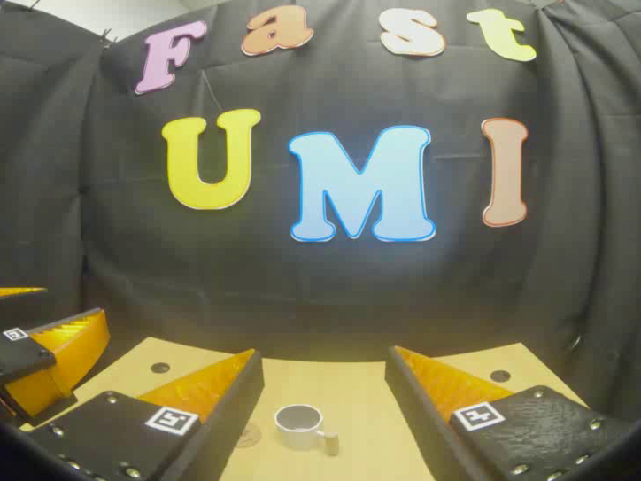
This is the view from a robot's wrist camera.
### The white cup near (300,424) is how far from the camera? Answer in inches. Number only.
15.9

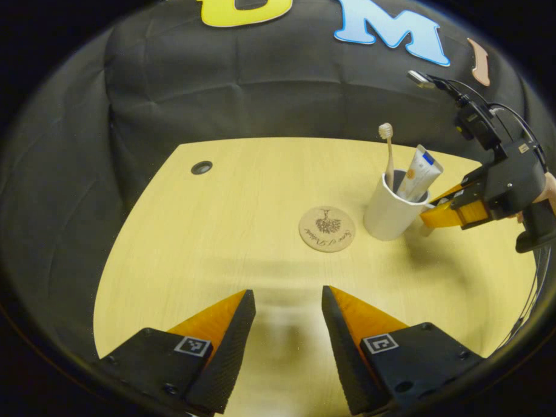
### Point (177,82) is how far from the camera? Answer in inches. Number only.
16.5

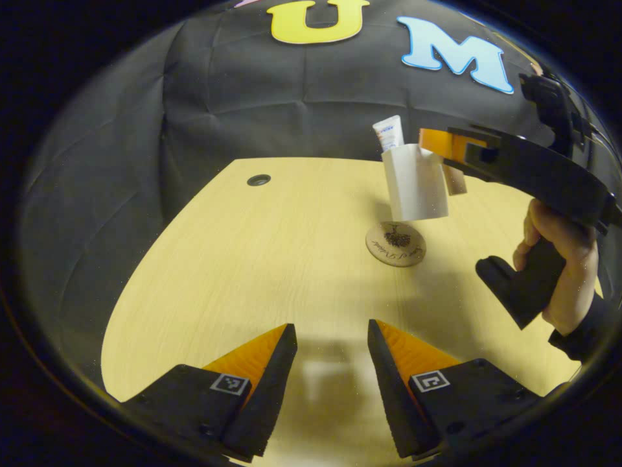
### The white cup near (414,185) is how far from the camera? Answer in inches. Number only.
7.9

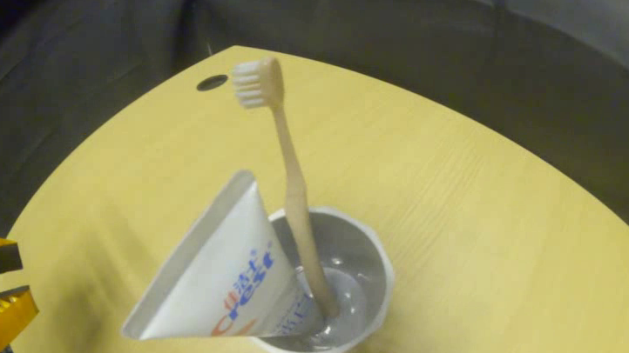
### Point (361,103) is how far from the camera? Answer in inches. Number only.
15.0

